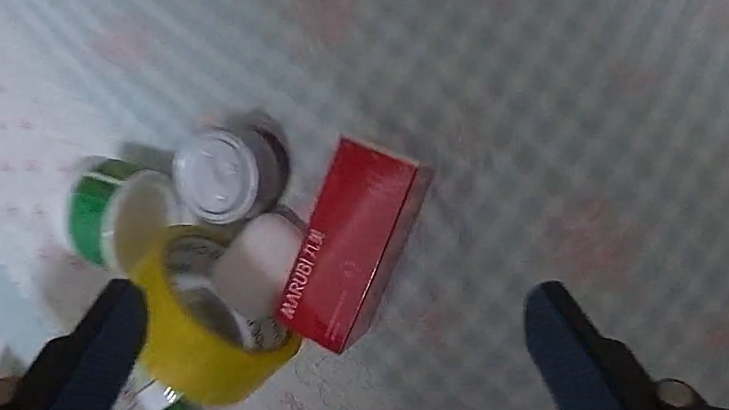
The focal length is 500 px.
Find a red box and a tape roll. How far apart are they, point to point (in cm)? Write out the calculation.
Red box: at (355, 245), depth ≈ 24.3 cm
Tape roll: at (202, 336), depth ≈ 22.0 cm
Difference in the image plane ≈ 8.4 cm
Depth difference = 24.3 − 22.0 = 2.3 cm
Total distance = √(difference in the image plane² + depth difference²) = √(8.4² + 2.3²) = 8.7 cm
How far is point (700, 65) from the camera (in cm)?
22.8
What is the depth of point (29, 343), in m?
0.402
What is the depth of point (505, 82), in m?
0.269
